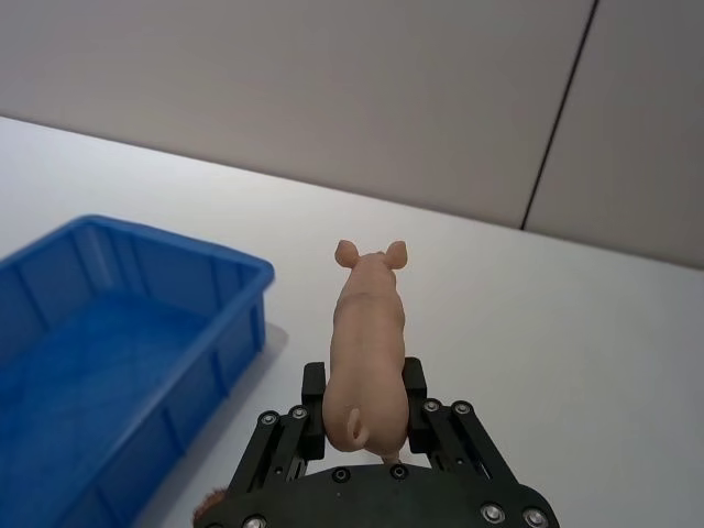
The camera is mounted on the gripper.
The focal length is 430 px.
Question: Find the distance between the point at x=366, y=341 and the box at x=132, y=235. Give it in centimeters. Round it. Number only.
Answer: 26

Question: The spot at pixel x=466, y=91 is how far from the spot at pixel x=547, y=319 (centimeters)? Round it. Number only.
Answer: 25

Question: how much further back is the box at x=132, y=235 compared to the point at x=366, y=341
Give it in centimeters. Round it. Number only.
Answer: 18

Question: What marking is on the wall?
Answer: a thin dark line

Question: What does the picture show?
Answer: A black gripper holds a pink toy pig over a white surface, with a blue plastic bin to the left.

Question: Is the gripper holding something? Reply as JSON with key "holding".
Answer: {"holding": true}

